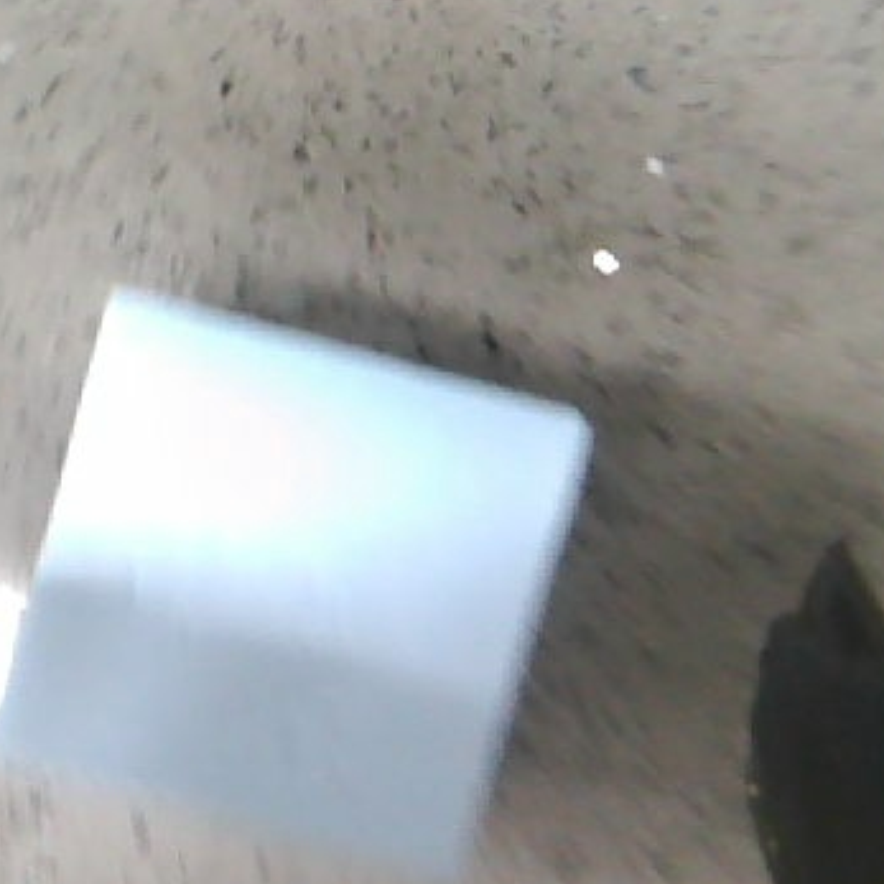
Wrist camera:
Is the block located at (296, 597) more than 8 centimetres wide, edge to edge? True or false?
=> False.
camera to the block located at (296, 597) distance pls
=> 14 centimetres.
